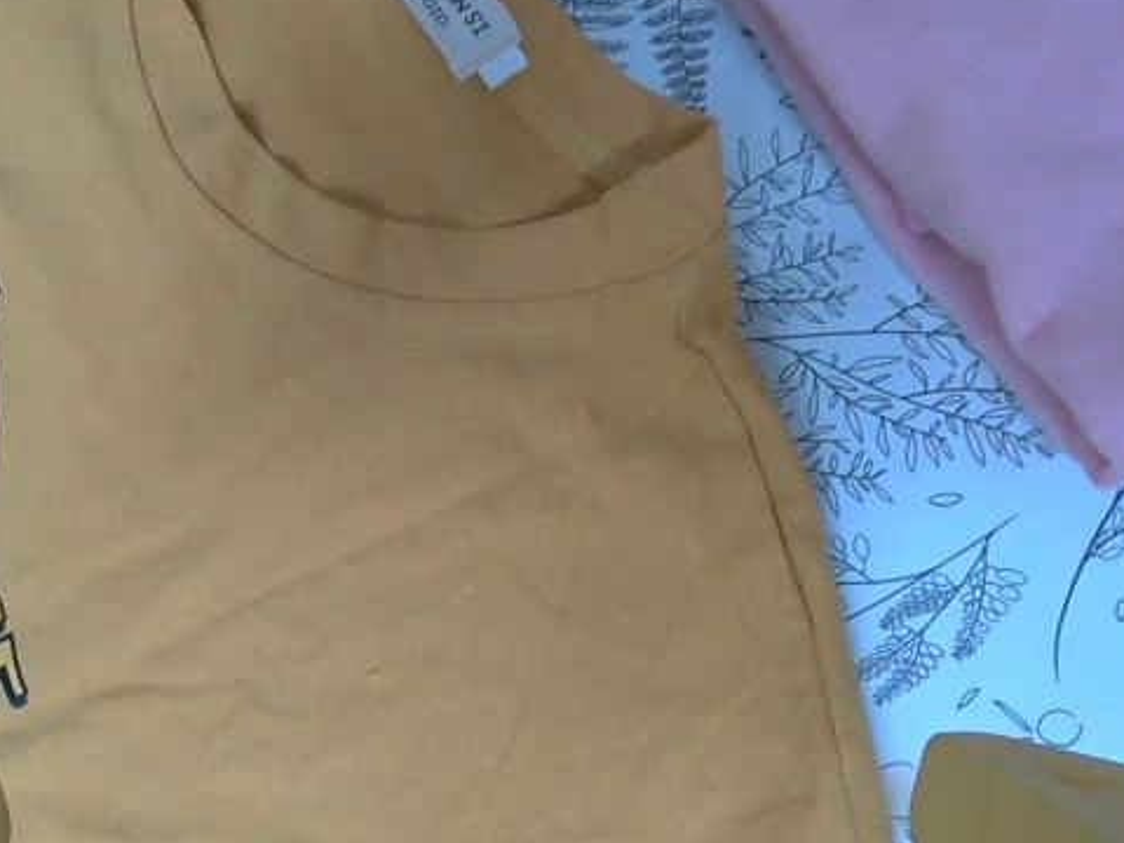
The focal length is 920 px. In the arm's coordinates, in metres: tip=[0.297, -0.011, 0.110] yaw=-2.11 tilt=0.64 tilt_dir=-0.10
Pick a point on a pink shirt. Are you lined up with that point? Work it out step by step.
Pink shirt: at (1005, 106)
Where the gripper would land if lowered straight down: (599, 668)
Gap right in the image ≈ 0.074 m
Gap up in the image ≈ 0.093 m
Image right, in the arm's axes = (cos(yaw), sin(yaw)) = (cos(-2.11), sin(-2.11)) = (-0.513, -0.858)
Image up, in the arm's axes = (-sin(yaw), cos(yaw)) = (0.858, -0.513)
Move = gap right * image right + gap up * image up = 0.074 * (-0.513, -0.858) + 0.093 * (0.858, -0.513) = (0.042, -0.111) m
Goal = tip + move = (0.297, -0.011) + (0.042, -0.111) = (0.339, -0.122) m
Length of the move = sqrt(0.042^2 + (-0.111)^2) = 0.119 m
Lined up (within 0.02 m)? 0.119 >= 0.02, so no
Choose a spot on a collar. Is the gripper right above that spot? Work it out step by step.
Collar: at (442, 200)
Where the gripper would land if lowered straight down: (599, 668)
Gap right in the image ≈ -0.031 m
Gap up in the image ≈ 0.102 m
Image right, in the arm's axes = (cos(yaw), sin(yaw)) = (cos(-2.11), sin(-2.11)) = (-0.513, -0.858)
Image up, in the arm's axes = (-sin(yaw), cos(yaw)) = (0.858, -0.513)
Move = gap right * image right + gap up * image up = -0.031 * (-0.513, -0.858) + 0.102 * (0.858, -0.513) = (0.103, -0.026) m
Goal = tip + move = (0.297, -0.011) + (0.103, -0.026) = (0.400, -0.037) m
Length of the move = sqrt(0.103^2 + (-0.026)^2) = 0.106 m
Lined up (within 0.02 m)? 0.106 >= 0.02, so no
